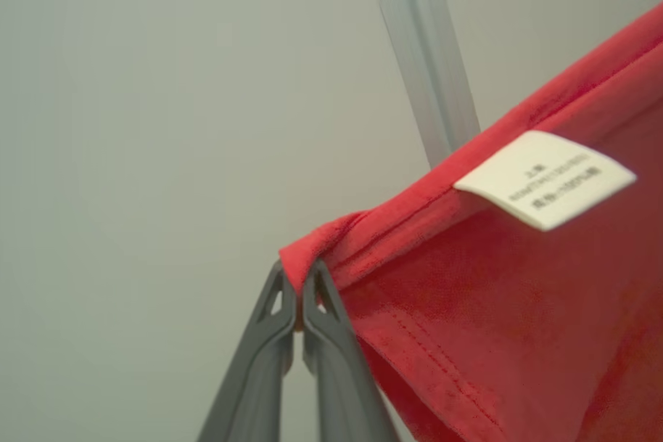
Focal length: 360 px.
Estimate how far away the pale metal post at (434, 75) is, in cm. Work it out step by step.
Physical span: about 7.6 cm
Opposite edges: (405, 84), (464, 66)
Apparent span = sqrt((464 - 405)^2 + (84 - 66)^2) = 62 px
Distance from the camera = focal length * physical span / apparent span = 360 * 7.6 / 62 = 44.1 cm
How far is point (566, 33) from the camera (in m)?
0.41
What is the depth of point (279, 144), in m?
0.41
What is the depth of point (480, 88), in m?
0.42
